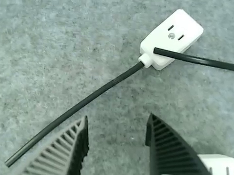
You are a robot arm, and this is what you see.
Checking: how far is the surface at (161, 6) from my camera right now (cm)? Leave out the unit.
22.2
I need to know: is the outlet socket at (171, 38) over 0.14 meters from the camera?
Yep
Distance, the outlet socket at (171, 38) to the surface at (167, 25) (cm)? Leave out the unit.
1.3
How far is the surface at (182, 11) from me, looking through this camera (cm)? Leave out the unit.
19.0
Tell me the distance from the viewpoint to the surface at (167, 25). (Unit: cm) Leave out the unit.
18.8
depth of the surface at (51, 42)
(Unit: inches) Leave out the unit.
7.7
